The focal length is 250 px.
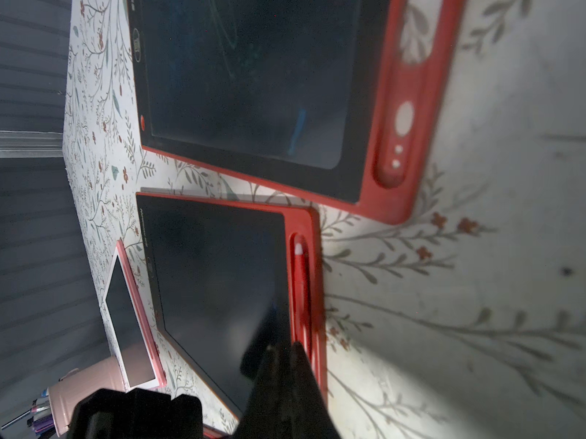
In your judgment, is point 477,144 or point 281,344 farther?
point 281,344

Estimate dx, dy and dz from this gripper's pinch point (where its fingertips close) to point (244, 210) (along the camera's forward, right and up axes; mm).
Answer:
(27, -23, 53)

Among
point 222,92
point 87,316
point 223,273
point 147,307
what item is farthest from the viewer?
point 87,316

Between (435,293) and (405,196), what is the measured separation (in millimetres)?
28

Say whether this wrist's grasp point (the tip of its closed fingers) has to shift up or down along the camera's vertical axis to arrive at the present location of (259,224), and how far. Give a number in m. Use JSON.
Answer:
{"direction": "up", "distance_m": 0.047}

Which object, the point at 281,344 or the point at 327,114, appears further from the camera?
the point at 281,344

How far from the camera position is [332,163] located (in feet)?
0.28

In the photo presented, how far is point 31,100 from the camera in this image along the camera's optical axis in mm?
487

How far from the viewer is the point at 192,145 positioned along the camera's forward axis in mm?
148

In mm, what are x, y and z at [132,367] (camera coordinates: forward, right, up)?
(407, -267, -230)

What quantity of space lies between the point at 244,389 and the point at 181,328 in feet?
0.31

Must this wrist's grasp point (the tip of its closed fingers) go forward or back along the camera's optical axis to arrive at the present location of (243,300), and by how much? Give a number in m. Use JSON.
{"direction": "forward", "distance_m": 0.042}

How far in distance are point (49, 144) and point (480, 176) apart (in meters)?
0.89

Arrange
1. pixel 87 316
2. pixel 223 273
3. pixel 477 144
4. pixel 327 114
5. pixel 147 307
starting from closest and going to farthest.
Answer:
pixel 477 144, pixel 327 114, pixel 223 273, pixel 147 307, pixel 87 316

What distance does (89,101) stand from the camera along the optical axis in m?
0.33

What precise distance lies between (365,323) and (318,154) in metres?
0.06

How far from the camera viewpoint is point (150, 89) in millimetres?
175

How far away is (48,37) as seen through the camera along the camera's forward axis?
0.37 m

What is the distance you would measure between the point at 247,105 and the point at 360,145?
58mm

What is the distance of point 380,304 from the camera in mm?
86

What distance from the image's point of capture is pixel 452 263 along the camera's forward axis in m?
0.07

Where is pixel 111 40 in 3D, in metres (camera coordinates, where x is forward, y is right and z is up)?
(0.226, -0.172, 0.159)

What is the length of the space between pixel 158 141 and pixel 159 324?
0.601ft

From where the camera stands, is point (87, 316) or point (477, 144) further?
point (87, 316)

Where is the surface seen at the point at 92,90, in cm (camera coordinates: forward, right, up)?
(30.4, -25.6, 15.3)

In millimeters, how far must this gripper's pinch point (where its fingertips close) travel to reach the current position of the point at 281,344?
26

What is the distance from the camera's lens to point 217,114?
125mm
